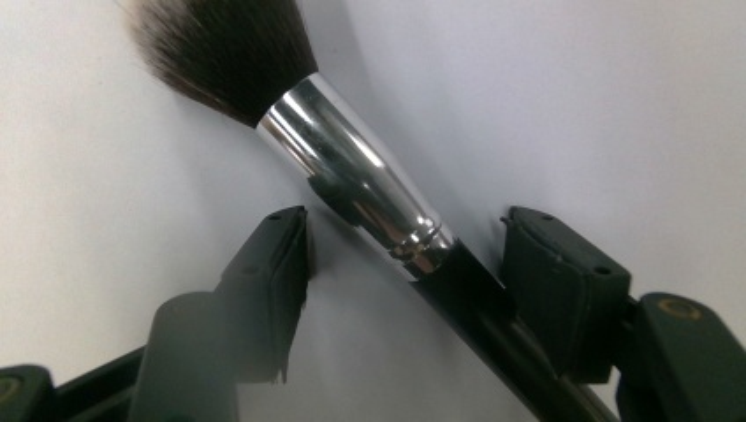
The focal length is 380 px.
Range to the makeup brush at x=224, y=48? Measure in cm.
7.2cm, roughly.
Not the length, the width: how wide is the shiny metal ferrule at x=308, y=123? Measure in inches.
roughly 0.7in
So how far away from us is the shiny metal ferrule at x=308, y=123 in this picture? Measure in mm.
About 79mm from the camera.
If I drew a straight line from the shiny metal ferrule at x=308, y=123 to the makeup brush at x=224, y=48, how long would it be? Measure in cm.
That's roughly 2.1cm.
